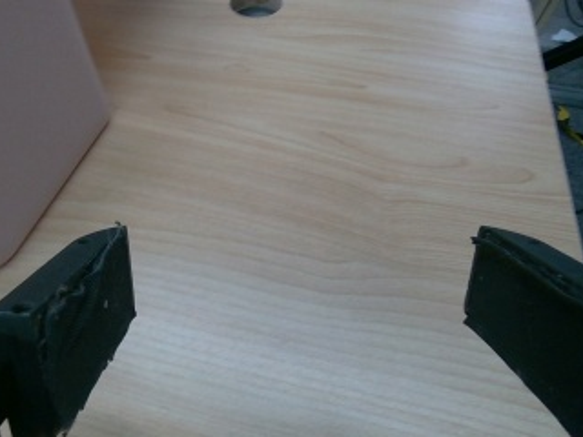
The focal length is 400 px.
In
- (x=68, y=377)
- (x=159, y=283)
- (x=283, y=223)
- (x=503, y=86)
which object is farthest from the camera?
(x=503, y=86)

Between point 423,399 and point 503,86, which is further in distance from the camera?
point 503,86

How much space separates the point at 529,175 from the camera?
266mm

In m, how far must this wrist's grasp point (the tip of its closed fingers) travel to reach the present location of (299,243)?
0.117

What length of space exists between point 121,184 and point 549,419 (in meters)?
0.259

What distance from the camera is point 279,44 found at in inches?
13.15

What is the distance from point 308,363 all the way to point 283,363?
0.041ft

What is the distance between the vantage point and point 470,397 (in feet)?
0.623

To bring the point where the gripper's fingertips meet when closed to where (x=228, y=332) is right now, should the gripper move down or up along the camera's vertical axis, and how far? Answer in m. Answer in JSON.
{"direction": "down", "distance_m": 0.051}

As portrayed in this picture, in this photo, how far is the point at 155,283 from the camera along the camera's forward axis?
0.691 feet

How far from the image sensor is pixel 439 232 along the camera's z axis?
23.9 centimetres

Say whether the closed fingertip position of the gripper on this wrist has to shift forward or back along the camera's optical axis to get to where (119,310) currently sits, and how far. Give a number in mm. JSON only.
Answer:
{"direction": "back", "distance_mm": 31}

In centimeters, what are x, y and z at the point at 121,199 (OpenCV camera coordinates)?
(-10.6, -1.2, 24.0)

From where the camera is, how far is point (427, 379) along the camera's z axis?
19.3 centimetres

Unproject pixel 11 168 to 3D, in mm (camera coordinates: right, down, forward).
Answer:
(-151, -27, 202)

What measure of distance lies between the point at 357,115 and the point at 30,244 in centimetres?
23.0

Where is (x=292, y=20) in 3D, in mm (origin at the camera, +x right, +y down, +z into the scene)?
(0, -177, 354)

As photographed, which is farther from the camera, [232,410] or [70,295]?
[232,410]

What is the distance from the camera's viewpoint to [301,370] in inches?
7.53

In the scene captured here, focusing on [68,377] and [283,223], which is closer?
[68,377]

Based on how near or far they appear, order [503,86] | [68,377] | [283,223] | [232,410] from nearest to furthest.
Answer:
[68,377] < [232,410] < [283,223] < [503,86]

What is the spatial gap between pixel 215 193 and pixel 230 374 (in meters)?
0.109

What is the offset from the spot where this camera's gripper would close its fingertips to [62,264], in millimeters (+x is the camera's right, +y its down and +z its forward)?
(-43, 2, -43)

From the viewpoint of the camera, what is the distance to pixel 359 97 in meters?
0.301

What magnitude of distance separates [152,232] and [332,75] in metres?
0.187

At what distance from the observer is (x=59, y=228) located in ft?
0.742

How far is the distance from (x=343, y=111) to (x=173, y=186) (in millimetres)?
133
